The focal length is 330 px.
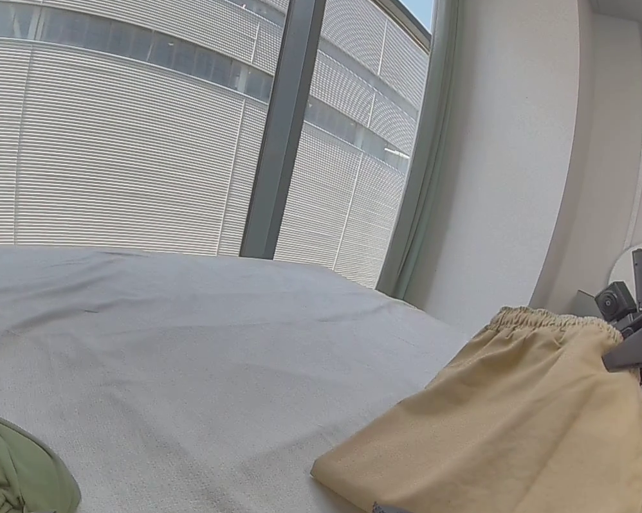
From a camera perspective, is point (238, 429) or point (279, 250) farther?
point (279, 250)

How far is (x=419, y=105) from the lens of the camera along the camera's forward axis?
2224 mm

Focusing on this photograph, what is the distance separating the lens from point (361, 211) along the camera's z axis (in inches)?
81.47

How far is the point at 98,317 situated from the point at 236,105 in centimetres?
124.8

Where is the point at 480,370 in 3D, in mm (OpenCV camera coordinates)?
(148, 92, 290)

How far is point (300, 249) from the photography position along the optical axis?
1.790 metres

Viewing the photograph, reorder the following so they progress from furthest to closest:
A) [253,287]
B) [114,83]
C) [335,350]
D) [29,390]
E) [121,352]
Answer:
[114,83], [253,287], [335,350], [121,352], [29,390]

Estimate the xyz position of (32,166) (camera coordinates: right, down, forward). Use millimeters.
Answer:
(-879, -359, 826)

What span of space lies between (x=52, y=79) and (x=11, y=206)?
0.446 meters

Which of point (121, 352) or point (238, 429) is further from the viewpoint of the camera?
point (121, 352)

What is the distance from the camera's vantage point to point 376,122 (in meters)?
1.998

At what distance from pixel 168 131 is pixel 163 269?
64.7 cm

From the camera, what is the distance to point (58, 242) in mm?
928

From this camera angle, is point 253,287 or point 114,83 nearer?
point 253,287

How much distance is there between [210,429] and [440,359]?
2.038 ft

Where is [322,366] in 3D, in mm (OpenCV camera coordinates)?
(7, 168, 510)

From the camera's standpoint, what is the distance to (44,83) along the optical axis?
814 mm

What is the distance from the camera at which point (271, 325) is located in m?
0.630

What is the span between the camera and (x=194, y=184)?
1.343 metres

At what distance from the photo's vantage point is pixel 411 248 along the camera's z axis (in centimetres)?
217.8

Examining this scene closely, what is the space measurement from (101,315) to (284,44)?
1.530 meters

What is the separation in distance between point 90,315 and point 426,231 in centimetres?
207.5

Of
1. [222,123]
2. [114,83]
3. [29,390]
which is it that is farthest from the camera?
[222,123]
